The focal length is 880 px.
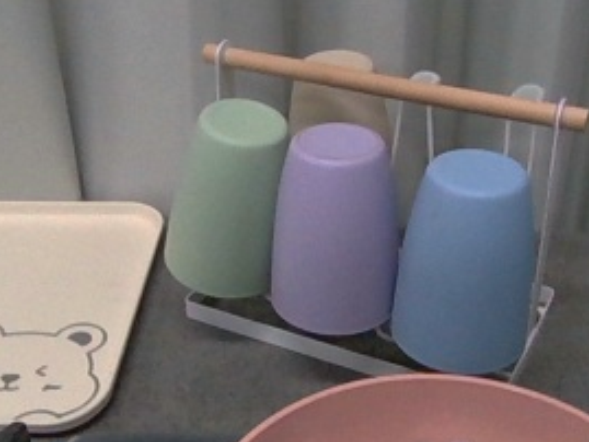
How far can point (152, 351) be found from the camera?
0.59 meters

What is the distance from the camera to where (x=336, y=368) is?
1.858 feet

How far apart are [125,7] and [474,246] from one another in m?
0.34

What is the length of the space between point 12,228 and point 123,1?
216 millimetres

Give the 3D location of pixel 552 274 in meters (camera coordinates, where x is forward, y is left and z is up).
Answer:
(0.670, -0.200, -0.042)

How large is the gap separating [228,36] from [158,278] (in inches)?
7.45

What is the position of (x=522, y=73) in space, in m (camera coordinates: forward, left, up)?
(0.686, -0.179, 0.116)

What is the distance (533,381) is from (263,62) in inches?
10.70

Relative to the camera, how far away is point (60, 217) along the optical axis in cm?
74.0

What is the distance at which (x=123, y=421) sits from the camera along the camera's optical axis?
527 mm

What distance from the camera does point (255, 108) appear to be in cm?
53.0

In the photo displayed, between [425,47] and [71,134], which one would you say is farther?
[71,134]

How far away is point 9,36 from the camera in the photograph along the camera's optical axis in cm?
65.9

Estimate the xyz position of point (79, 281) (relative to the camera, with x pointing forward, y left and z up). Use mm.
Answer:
(656, 161, -45)

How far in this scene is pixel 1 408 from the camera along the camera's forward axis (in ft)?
1.75

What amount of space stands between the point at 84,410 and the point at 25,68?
0.29 metres

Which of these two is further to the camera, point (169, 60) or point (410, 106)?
point (169, 60)

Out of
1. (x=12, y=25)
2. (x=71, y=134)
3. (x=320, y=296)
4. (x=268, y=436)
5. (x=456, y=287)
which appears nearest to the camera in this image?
(x=268, y=436)

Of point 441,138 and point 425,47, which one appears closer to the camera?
point 441,138

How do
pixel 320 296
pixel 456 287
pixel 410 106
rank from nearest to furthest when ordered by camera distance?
pixel 456 287, pixel 320 296, pixel 410 106

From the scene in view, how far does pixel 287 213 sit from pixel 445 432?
0.16 metres

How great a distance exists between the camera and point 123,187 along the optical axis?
0.74m

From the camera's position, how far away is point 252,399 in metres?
0.54
